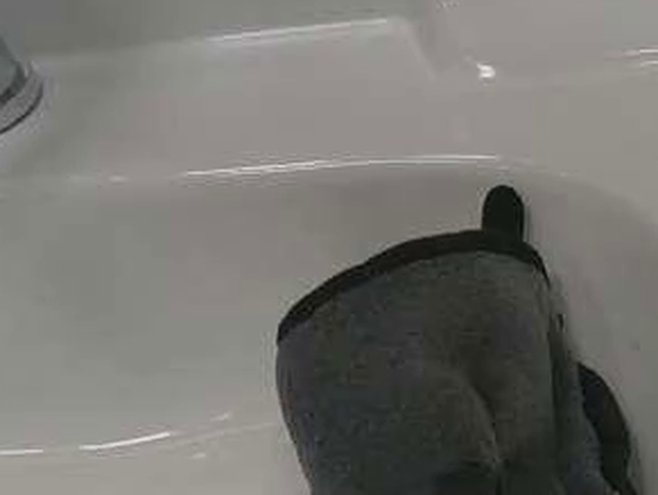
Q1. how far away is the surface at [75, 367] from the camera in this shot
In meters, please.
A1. 0.365 meters

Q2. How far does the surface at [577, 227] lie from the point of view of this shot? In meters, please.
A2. 0.260 meters

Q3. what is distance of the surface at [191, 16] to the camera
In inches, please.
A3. 15.0 inches

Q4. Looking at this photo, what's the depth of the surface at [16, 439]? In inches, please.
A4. 15.2 inches

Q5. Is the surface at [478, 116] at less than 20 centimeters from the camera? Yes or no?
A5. No

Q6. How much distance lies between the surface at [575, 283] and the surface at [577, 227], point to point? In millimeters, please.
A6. 20 millimeters

